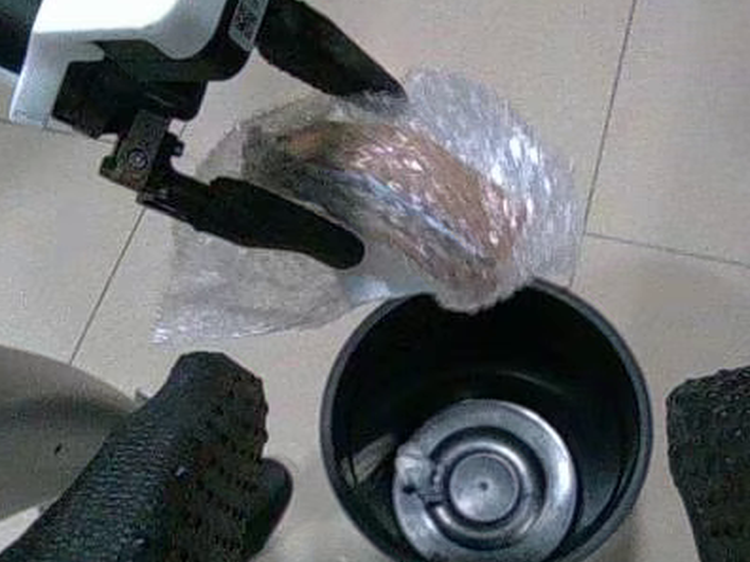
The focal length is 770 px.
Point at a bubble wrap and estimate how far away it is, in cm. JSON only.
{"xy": [464, 209], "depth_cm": 30.6}
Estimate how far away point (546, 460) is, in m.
0.747
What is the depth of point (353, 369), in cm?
59.2
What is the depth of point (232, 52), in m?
0.205
